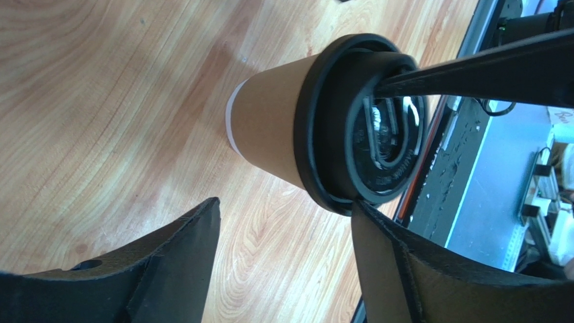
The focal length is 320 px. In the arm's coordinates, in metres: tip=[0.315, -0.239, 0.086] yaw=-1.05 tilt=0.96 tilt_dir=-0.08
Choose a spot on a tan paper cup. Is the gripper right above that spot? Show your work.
Tan paper cup: pixel (271, 133)
Where the gripper would land: (213, 184)
Gap right in the picture: about -0.001 m
Gap up in the picture: about 0.035 m
Picture right, in the arm's axes = (cos(yaw), sin(yaw)) = (cos(-1.05), sin(-1.05)) = (0.498, -0.867)
Picture up, in the arm's axes = (-sin(yaw), cos(yaw)) = (0.867, 0.498)
Move = gap right * picture right + gap up * picture up = -0.001 * (0.498, -0.867) + 0.035 * (0.867, 0.498) = (0.030, 0.018) m
Goal = tip + move = (0.315, -0.239) + (0.030, 0.018) = (0.345, -0.221) m
Length of the move = sqrt(0.030^2 + 0.018^2) = 0.035 m
Lined up (within 0.02 m)? 0.035 >= 0.02, so no
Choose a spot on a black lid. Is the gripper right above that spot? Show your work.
Black lid: pixel (362, 133)
Where the gripper would land: (213, 184)
Gap right in the picture: about 0.020 m
Gap up in the picture: about 0.036 m
Picture right, in the arm's axes = (cos(yaw), sin(yaw)) = (cos(-1.05), sin(-1.05)) = (0.498, -0.867)
Picture up, in the arm's axes = (-sin(yaw), cos(yaw)) = (0.867, 0.498)
Move = gap right * picture right + gap up * picture up = 0.020 * (0.498, -0.867) + 0.036 * (0.867, 0.498) = (0.041, 0.001) m
Goal = tip + move = (0.315, -0.239) + (0.041, 0.001) = (0.356, -0.238) m
Length of the move = sqrt(0.041^2 + 0.001^2) = 0.041 m
Lined up (within 0.02 m)? 0.041 >= 0.02, so no
